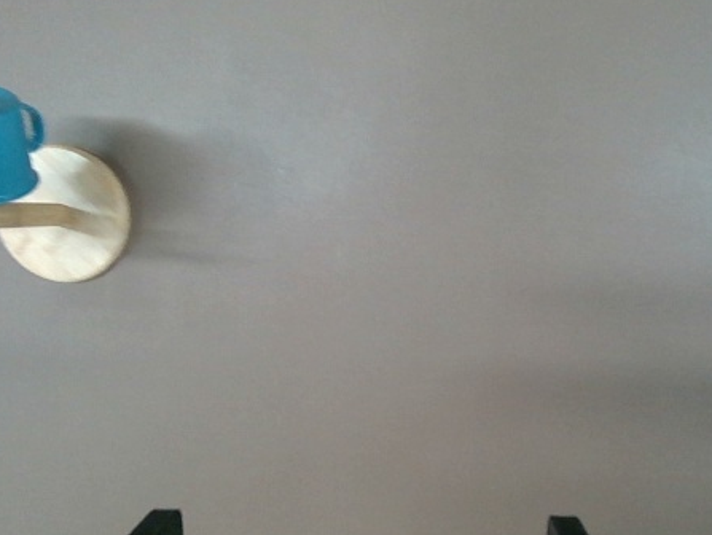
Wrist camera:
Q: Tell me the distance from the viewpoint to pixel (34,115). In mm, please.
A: 530 millimetres
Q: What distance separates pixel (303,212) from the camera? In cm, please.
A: 60.4 centimetres
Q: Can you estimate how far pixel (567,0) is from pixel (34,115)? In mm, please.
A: 465 millimetres
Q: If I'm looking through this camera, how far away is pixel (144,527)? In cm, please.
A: 13.9 centimetres
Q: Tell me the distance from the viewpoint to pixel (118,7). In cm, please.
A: 61.0 centimetres
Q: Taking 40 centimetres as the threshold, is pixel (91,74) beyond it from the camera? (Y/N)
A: Y
